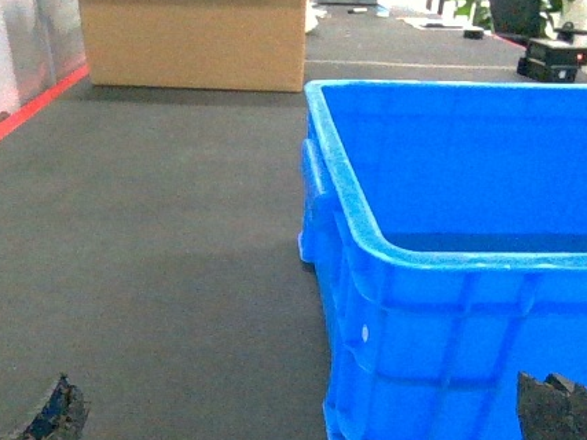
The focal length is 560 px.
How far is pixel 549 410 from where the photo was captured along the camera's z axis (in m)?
0.096

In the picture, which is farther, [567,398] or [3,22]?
[3,22]

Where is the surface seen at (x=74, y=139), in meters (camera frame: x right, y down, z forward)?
(-0.351, -0.129, 0.888)

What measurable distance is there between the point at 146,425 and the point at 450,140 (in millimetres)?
390

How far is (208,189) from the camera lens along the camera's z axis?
0.737 metres

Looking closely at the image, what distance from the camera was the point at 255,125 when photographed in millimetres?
989

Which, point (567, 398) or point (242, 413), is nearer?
point (567, 398)

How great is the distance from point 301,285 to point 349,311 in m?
0.230

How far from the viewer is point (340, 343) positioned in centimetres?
32.9

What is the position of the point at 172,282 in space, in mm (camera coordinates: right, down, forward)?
(-116, 60, 525)

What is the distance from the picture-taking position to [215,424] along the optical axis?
36.8 centimetres

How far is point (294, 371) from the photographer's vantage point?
1.373ft

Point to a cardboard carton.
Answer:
(195,19)

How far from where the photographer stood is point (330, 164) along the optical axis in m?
0.353

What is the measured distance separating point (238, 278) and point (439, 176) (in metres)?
0.230

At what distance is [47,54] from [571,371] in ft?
3.987

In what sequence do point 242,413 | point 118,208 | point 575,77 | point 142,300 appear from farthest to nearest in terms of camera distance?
point 575,77
point 118,208
point 142,300
point 242,413

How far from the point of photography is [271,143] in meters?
0.910
